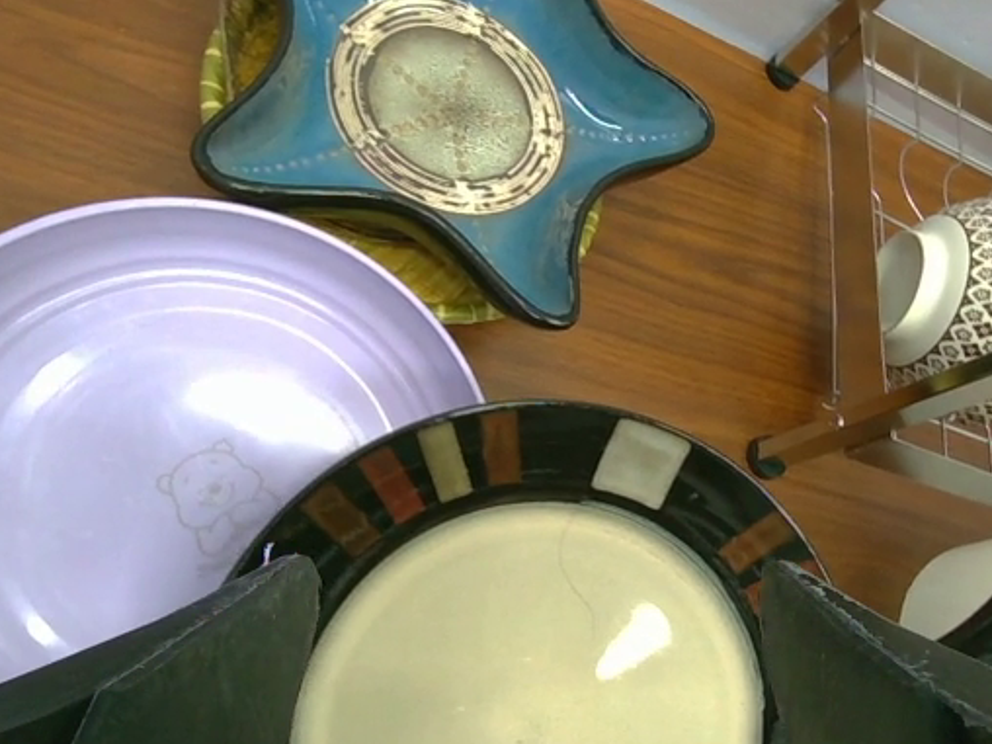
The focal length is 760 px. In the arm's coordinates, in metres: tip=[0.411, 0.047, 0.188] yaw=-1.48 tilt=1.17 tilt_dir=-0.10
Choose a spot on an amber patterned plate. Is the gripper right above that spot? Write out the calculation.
Amber patterned plate: pixel (502, 465)
Where the gripper would land: (406, 615)
Offset right in the picture: about 0.022 m
Offset up in the picture: about 0.046 m
Picture right, in the arm's axes = (cos(yaw), sin(yaw)) = (cos(-1.48), sin(-1.48)) = (0.091, -0.996)
Picture up, in the arm's axes = (-sin(yaw), cos(yaw)) = (0.996, 0.091)
Move = offset right * picture right + offset up * picture up = 0.022 * (0.091, -0.996) + 0.046 * (0.996, 0.091) = (0.048, -0.018) m
Target = tip + move = (0.411, 0.047) + (0.048, -0.018) = (0.459, 0.029) m
Length of the move = sqrt(0.048^2 + (-0.018)^2) = 0.051 m
Lined up (within 0.02 m)? 0.051 >= 0.02, so no
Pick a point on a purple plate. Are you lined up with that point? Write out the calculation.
Purple plate: pixel (161, 362)
Where the gripper would land: (406, 615)
Offset right in the picture: about -0.084 m
Offset up in the picture: about 0.086 m
Picture right, in the arm's axes = (cos(yaw), sin(yaw)) = (cos(-1.48), sin(-1.48)) = (0.091, -0.996)
Picture up, in the arm's axes = (-sin(yaw), cos(yaw)) = (0.996, 0.091)
Move = offset right * picture right + offset up * picture up = -0.084 * (0.091, -0.996) + 0.086 * (0.996, 0.091) = (0.078, 0.091) m
Target = tip + move = (0.411, 0.047) + (0.078, 0.091) = (0.489, 0.138) m
Length of the move = sqrt(0.078^2 + 0.091^2) = 0.120 m
Lined up (within 0.02 m)? 0.120 >= 0.02, so no
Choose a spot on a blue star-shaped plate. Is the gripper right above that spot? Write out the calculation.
Blue star-shaped plate: pixel (463, 112)
Where the gripper would land: (406, 615)
Offset right in the picture: about 0.016 m
Offset up in the picture: about 0.216 m
Picture right, in the arm's axes = (cos(yaw), sin(yaw)) = (cos(-1.48), sin(-1.48)) = (0.091, -0.996)
Picture up, in the arm's axes = (-sin(yaw), cos(yaw)) = (0.996, 0.091)
Move = offset right * picture right + offset up * picture up = 0.016 * (0.091, -0.996) + 0.216 * (0.996, 0.091) = (0.217, 0.004) m
Target = tip + move = (0.411, 0.047) + (0.217, 0.004) = (0.628, 0.051) m
Length of the move = sqrt(0.217^2 + 0.004^2) = 0.217 m
Lined up (within 0.02 m)? 0.217 >= 0.02, so no
